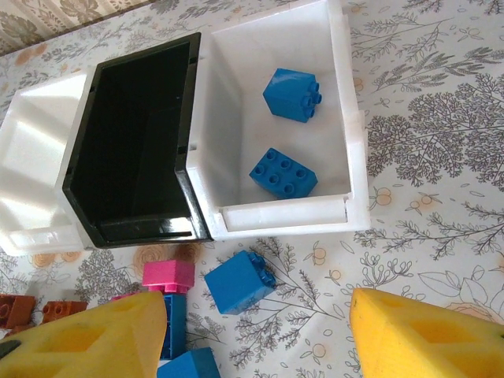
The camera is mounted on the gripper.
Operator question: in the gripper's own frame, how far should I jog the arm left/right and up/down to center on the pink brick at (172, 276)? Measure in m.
Move the gripper 0.066 metres left and 0.096 metres down.
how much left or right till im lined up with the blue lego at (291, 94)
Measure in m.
0.033 metres right, approximately.
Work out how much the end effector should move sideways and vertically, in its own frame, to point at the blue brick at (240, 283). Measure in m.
You'd move 0.010 metres left and 0.086 metres down.
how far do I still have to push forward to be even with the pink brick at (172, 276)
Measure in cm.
Close to 12.4 centimetres.
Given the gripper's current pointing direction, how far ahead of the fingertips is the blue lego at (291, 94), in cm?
The blue lego at (291, 94): 20.9 centimetres.
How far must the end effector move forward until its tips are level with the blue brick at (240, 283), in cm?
About 10.5 centimetres, forward only.
